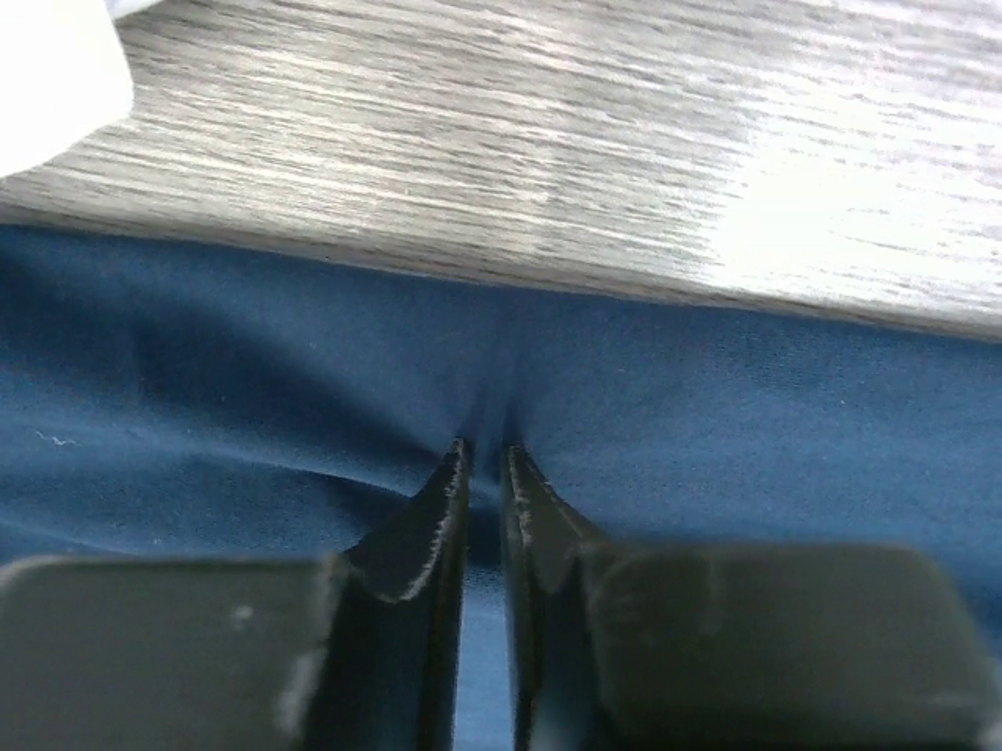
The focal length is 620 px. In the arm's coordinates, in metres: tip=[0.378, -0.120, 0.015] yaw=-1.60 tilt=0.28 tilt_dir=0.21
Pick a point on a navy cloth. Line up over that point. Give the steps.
Navy cloth: pixel (234, 360)
Spot straight below the gripper: (488, 453)
Error right in the image: about -0.057 m
Error up in the image: about 0.025 m
Image right, in the arm's axes = (cos(yaw), sin(yaw)) = (cos(-1.60), sin(-1.60)) = (-0.029, -1.000)
Image up, in the arm's axes = (-sin(yaw), cos(yaw)) = (1.000, -0.029)
Move = error right * image right + error up * image up = -0.057 * (-0.029, -1.000) + 0.025 * (1.000, -0.029) = (0.027, 0.056) m
Goal = tip + move = (0.378, -0.120) + (0.027, 0.056) = (0.405, -0.064) m
Distance to move = sqrt(0.027^2 + 0.056^2) = 0.062 m
Lined up before the move (within 0.02 m)? 0.062 >= 0.02, so no
